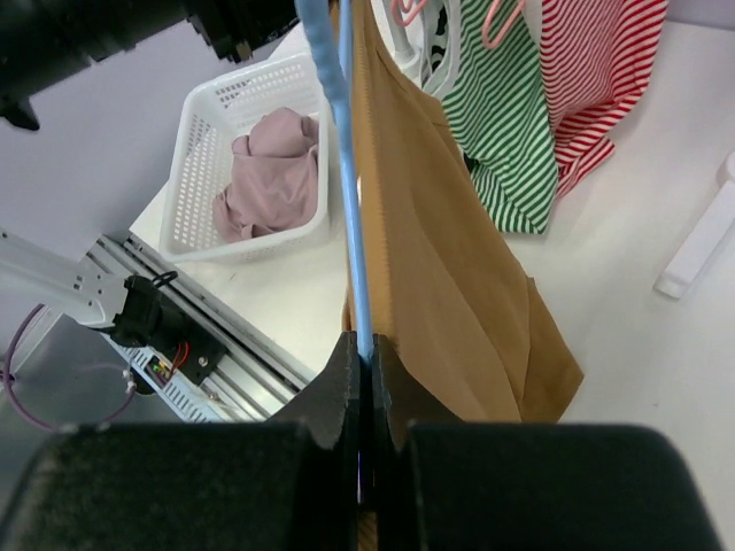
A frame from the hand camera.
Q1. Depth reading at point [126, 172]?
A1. 84.2 cm

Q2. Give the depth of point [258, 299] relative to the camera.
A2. 68.7 cm

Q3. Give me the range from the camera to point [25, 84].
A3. 21.0 cm

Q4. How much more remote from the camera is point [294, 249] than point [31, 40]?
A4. 47.6 cm

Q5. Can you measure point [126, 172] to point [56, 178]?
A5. 11.8 cm

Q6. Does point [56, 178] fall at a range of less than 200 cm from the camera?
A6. yes

